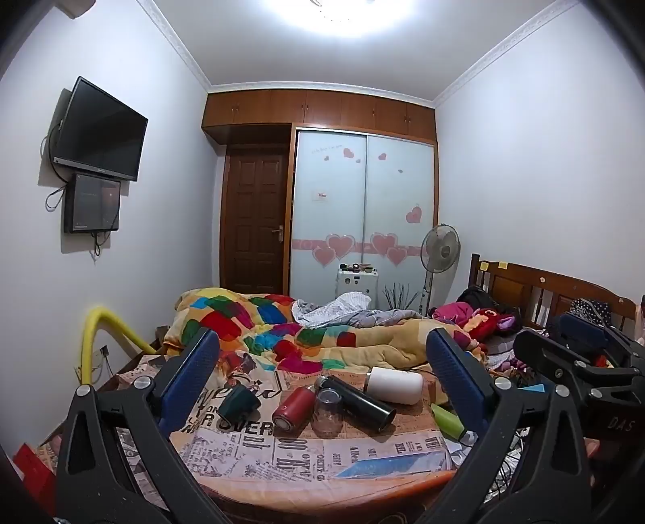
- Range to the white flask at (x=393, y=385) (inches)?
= 20.3
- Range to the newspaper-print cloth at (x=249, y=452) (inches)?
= 14.4
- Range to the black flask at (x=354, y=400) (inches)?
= 18.9
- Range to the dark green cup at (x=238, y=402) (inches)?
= 17.7
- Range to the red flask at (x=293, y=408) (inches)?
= 17.7
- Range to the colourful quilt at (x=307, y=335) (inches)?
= 42.2
